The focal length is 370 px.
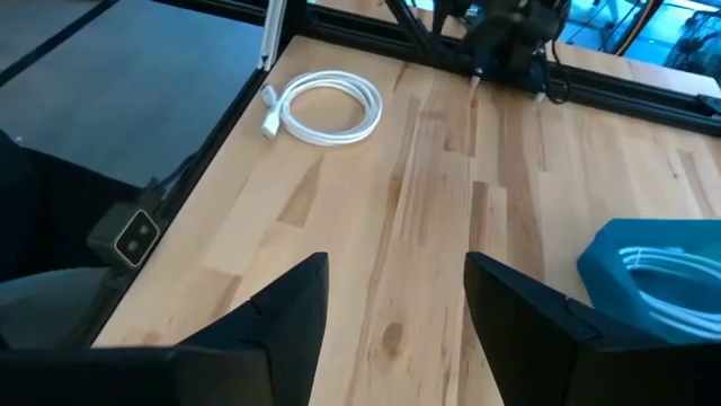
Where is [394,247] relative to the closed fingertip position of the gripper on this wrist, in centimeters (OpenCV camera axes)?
(1.8, 2.9, 28.6)

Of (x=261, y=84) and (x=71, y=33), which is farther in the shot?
(x=71, y=33)

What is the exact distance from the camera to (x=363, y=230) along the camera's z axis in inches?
15.84

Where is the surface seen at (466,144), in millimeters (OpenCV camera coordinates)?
(135, -80, 500)

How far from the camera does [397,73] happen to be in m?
0.572

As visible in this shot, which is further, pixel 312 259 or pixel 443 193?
pixel 443 193

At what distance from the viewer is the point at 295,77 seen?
21.18 inches

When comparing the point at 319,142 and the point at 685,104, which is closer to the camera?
the point at 319,142

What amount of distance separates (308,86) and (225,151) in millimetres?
155

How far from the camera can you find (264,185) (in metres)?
0.420

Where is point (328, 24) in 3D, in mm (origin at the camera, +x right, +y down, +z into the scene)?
(-67, -300, 609)

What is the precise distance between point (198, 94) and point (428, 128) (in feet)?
4.799

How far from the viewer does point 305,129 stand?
46.0cm

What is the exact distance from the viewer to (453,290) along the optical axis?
14.75 inches

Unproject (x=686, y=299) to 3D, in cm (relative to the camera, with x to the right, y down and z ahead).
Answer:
(33.9, 10.2, 38.6)

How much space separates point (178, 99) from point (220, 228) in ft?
4.856

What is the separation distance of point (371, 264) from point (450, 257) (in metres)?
0.087

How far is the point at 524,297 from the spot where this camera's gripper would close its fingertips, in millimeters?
41

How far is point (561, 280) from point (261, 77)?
1.543ft

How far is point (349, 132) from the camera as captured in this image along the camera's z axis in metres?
0.470

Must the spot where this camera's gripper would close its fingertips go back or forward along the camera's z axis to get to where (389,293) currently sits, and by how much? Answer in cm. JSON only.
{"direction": "forward", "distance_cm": 25.5}

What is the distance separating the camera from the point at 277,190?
1.374ft

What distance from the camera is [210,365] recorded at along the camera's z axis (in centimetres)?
4.1

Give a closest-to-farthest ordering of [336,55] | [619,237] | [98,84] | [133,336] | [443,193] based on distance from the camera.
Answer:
[133,336] < [619,237] < [443,193] < [336,55] < [98,84]

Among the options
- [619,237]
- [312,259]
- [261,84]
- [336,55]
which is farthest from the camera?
[336,55]

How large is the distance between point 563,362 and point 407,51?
1.943 ft

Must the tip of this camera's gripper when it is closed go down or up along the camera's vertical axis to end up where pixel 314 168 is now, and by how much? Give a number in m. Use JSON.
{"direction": "up", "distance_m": 0.061}
